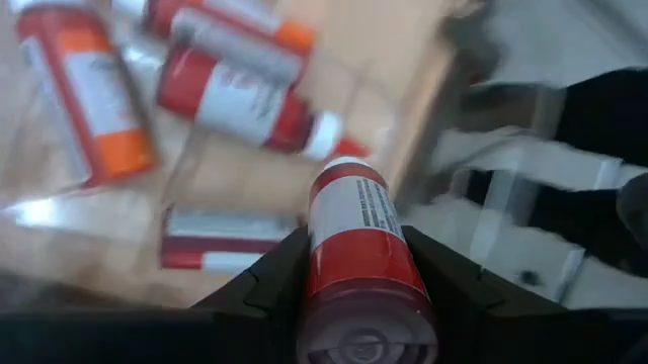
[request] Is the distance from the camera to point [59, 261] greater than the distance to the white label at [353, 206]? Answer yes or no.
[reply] Yes.
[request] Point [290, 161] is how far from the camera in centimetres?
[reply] The camera is 21.8 cm from point [290, 161].
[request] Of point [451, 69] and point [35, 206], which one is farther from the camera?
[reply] Point [451, 69] is further away.
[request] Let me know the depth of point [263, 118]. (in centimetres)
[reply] 17.4 cm.
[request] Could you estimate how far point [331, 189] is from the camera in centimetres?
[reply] The depth is 11.0 cm.
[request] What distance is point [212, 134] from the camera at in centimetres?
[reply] 20.1 cm or so.
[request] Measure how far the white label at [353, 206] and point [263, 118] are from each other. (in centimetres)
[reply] I'd say 9.8 cm.
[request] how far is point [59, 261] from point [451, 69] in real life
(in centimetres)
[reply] Just about 28.8 cm.
